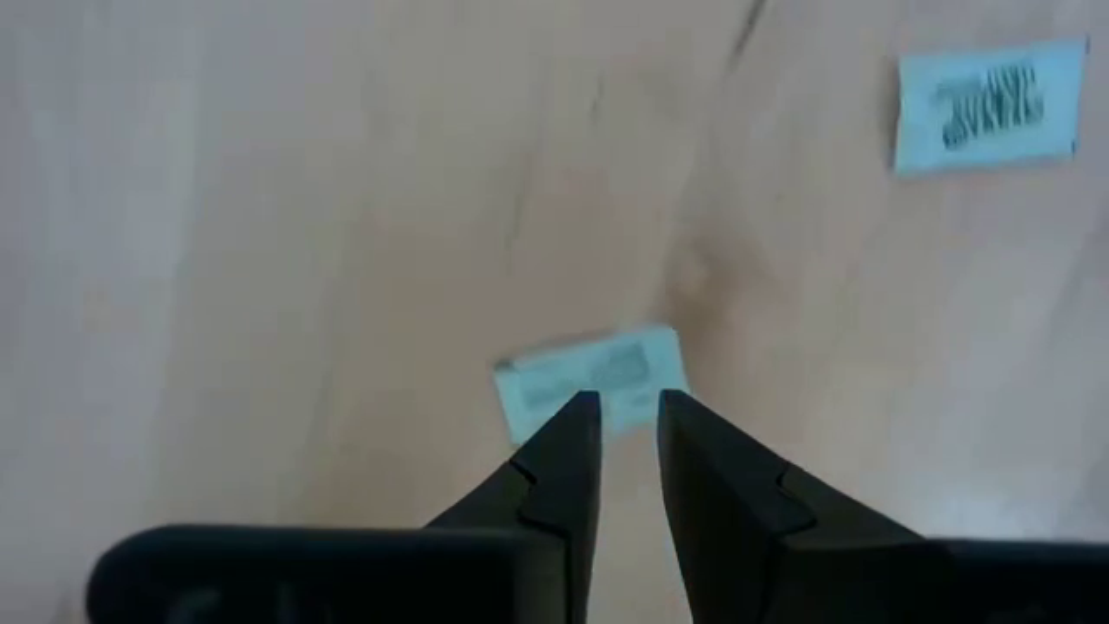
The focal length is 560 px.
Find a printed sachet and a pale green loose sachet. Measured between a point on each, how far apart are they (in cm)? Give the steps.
Printed sachet: pixel (988, 106), depth: about 17.6 cm
Pale green loose sachet: pixel (590, 375), depth: about 17.9 cm
Gap across the image: about 15.3 cm
Depth gap = 17.9 - 17.6 = 0.3 cm
Total distance = sqrt(gap across the image^2 + depth gap^2) = sqrt(15.3^2 + 0.3^2) = 15.3 cm
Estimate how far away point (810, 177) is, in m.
0.174
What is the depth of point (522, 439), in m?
0.181
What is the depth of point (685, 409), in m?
0.094
